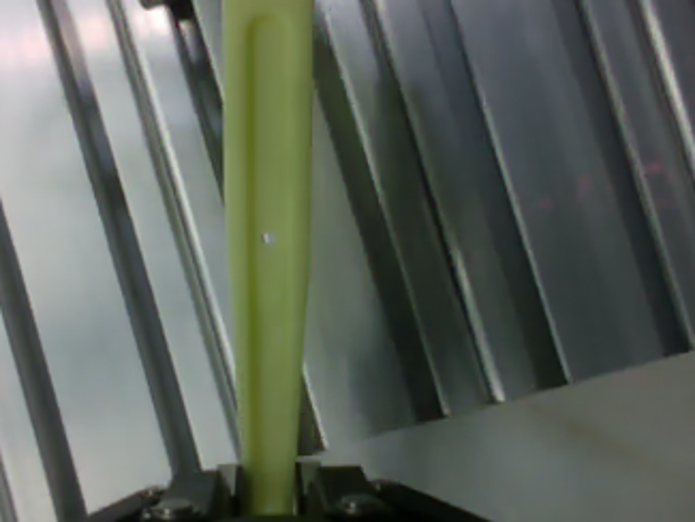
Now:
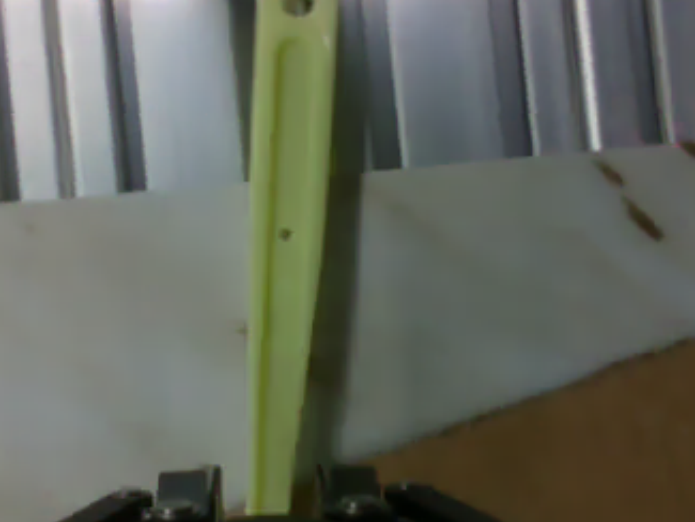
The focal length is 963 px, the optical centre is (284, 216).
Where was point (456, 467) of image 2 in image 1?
out of view
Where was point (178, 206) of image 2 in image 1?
hidden
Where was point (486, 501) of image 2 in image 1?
out of view
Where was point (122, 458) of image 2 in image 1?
out of view
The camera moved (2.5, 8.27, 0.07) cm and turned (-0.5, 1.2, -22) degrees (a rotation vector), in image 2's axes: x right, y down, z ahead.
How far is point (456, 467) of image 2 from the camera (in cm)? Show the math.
Same point in image 1: out of view, so can't triangulate
Depth ≈ 29.9 cm
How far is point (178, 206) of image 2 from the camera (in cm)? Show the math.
Same point in image 1: hidden, so can't triangulate
Depth ≈ 30.8 cm
